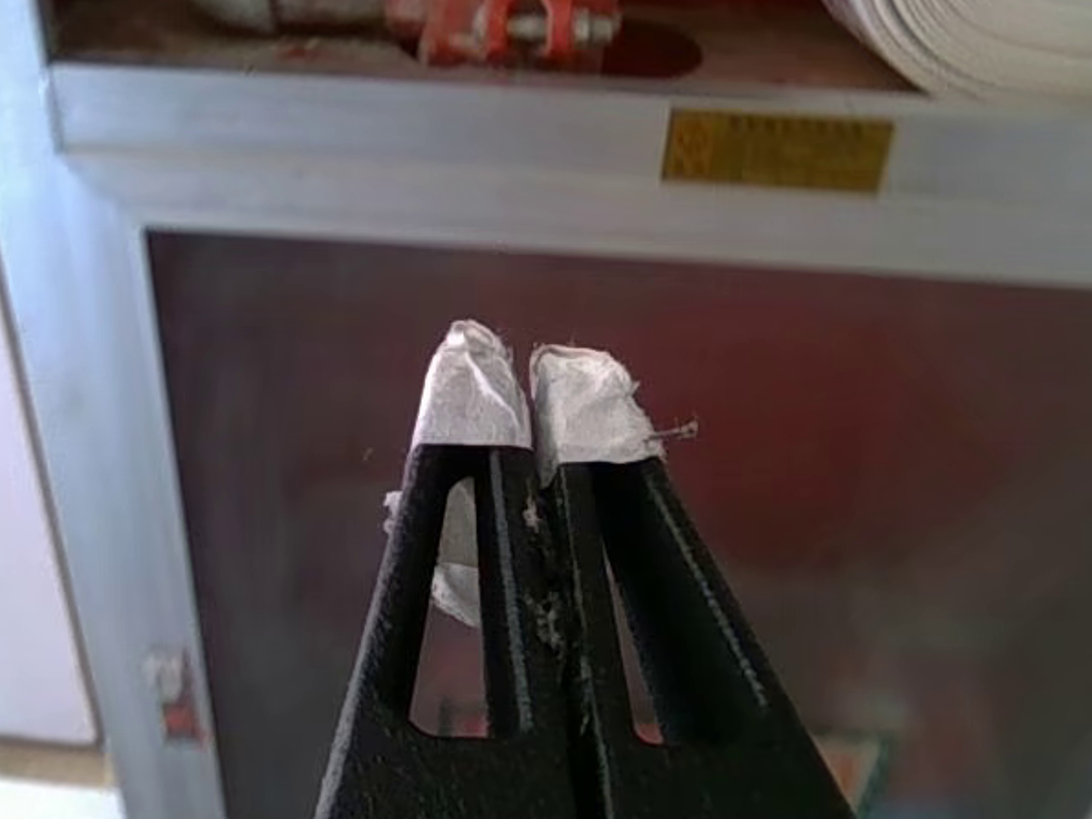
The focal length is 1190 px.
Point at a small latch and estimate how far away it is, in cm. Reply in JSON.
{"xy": [174, 693], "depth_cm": 74.7}
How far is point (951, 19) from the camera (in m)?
0.482
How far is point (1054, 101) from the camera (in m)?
0.490
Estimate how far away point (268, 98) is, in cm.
50.4
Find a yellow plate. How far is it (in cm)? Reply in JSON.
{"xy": [775, 147], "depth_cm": 49.3}
